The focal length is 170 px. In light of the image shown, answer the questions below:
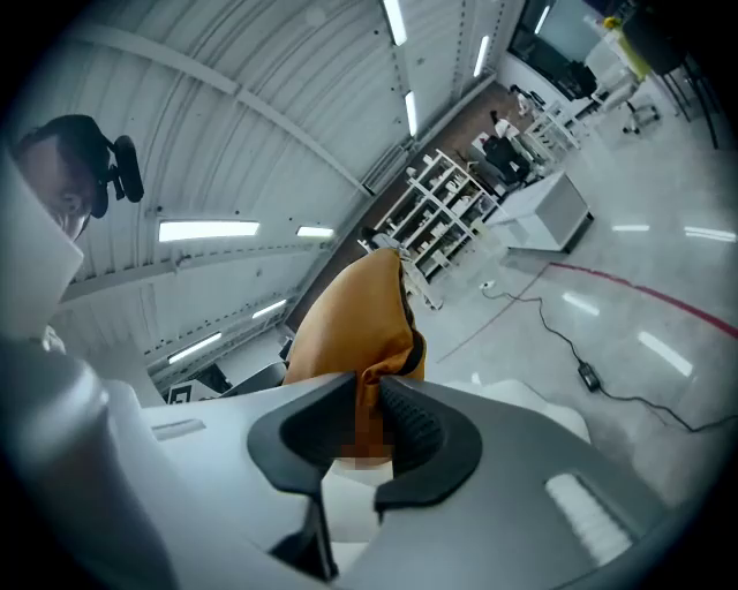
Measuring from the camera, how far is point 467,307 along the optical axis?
1669 mm

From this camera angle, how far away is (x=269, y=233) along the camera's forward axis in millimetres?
2757

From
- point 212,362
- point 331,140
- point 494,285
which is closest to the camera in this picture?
point 494,285

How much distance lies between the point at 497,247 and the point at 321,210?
3.331 metres

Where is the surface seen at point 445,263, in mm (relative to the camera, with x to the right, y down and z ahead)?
(1675, -580, 3629)

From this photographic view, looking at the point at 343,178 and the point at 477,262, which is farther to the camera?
the point at 343,178

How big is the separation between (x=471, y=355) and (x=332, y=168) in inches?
132.63

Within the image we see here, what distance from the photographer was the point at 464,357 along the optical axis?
1147 mm

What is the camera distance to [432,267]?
400.4cm

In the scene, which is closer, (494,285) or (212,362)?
(494,285)

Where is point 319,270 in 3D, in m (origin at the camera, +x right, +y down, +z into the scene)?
(-1.525, -0.601, 5.249)

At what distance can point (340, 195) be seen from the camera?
359.6cm

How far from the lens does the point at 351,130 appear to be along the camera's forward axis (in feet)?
7.269

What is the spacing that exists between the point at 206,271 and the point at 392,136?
4.372 m

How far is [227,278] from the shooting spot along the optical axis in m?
2.631

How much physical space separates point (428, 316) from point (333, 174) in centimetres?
295.9

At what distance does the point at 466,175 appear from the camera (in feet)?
10.449
